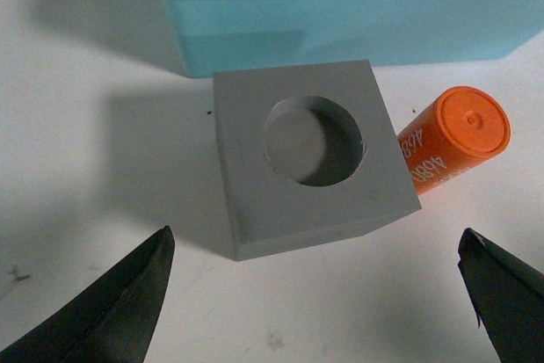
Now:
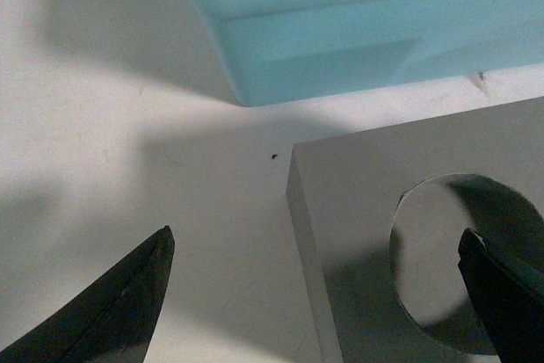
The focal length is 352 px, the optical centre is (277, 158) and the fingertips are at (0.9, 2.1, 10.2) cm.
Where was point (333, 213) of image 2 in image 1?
[233, 110]
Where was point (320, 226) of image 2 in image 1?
[225, 116]
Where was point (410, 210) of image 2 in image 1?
[284, 119]
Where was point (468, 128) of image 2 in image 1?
[318, 72]
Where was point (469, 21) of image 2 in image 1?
[336, 21]
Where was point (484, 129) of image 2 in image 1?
[327, 73]
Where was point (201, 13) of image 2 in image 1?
out of view
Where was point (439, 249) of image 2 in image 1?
[301, 145]
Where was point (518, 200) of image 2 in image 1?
[343, 113]
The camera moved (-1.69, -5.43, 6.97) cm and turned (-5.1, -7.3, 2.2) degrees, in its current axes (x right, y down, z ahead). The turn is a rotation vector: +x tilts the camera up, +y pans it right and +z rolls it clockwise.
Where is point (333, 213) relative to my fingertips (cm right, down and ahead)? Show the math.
In image 1: (233, 110)
Lens distortion: small
With the camera's turn undone = (233, 110) rotated by (5.1, 7.3, -2.2) degrees = (275, 79)
Shift in y = 79 - 213 = -134 px
Pixels from centre = 79 - 158 = -79 px
Depth = (focal length * move down - pixels from centre * move ahead) / shift = (352 * (-5.43) - (-79) * 6.97) / (-134) = (-1911.36 - (-550.63)) / (-134) = -1360.73 / (-134) = 10.2 cm
Right of the camera = (x - centre x) * depth / focal length = (333 - 277) * 10.2 / 352 = 1.6 cm
Down from the camera = (y - centre y) * depth / focal length = (213 - 158) * 10.2 / 352 = 1.6 cm
Offset = (right, down, depth) - fingertips = (1.6, 1.6, 10.2) - (0.9, 2.1, 10.2) = (0.7, -0.5, 0.0) cm
Between the fingers? yes
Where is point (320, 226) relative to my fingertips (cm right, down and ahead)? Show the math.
In image 1: (225, 116)
Lens distortion: small
With the camera's turn undone = (225, 116) rotated by (5.1, 7.3, -2.2) degrees = (268, 86)
Shift in y = 86 - 226 = -140 px
Pixels from centre = 86 - 158 = -72 px
Depth = (focal length * move down - pixels from centre * move ahead) / shift = (352 * (-5.43) - (-72) * 6.97) / (-140) = (-1911.36 - (-501.84)) / (-140) = -1409.52 / (-140) = 10.1 cm
Right of the camera = (x - centre x) * depth / focal length = (320 - 277) * 10.1 / 352 = 1.2 cm
Down from the camera = (y - centre y) * depth / focal length = (226 - 158) * 10.1 / 352 = 2.0 cm
Offset = (right, down, depth) - fingertips = (1.2, 2.0, 10.1) - (0.9, 2.1, 10.2) = (0.3, -0.1, -0.1) cm
Between the fingers? yes
